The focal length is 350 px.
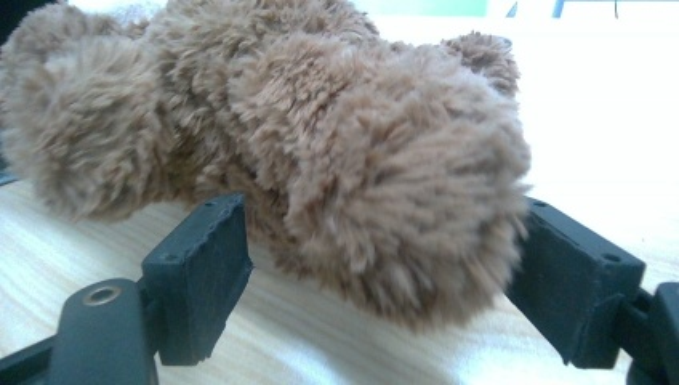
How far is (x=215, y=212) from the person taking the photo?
0.08m

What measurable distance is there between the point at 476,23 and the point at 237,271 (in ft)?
1.47

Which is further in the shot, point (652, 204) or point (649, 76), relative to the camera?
point (649, 76)

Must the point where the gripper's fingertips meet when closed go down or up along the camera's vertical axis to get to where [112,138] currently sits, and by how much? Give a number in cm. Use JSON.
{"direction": "up", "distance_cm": 2.4}

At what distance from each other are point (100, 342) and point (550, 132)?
27.2 cm

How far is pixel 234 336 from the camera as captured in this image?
0.532 feet

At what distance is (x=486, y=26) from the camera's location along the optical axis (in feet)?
1.34

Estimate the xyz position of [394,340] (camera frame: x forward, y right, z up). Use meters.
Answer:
(0.150, 0.024, -0.064)

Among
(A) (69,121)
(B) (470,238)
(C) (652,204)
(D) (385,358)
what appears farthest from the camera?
(C) (652,204)

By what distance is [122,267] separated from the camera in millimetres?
205

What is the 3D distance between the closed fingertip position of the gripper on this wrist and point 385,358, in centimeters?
7.2

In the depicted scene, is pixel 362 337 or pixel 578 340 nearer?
pixel 578 340

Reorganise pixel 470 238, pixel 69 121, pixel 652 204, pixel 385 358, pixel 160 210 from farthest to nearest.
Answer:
pixel 160 210 → pixel 652 204 → pixel 385 358 → pixel 69 121 → pixel 470 238

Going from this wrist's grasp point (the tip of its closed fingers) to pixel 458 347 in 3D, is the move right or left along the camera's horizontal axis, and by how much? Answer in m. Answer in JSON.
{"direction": "right", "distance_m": 0.041}

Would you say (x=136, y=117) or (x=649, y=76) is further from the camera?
(x=649, y=76)

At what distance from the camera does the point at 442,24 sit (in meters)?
0.43

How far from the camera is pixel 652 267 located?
158 mm

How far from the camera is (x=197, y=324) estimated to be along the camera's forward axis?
0.07 meters

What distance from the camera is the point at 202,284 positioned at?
6.7 centimetres

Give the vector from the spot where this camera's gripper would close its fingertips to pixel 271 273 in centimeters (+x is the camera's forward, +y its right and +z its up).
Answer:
(7.4, -4.5, -3.7)

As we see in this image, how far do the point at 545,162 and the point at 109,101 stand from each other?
23.1 cm

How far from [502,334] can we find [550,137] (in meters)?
0.15

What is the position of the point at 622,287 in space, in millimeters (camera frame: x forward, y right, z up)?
(63, 52, -17)

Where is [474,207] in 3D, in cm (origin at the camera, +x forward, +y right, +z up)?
(6.7, 2.6, -0.3)

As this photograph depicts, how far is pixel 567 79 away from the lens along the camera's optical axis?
0.958 ft

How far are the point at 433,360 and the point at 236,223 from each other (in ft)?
0.35

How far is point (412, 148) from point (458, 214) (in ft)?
0.05
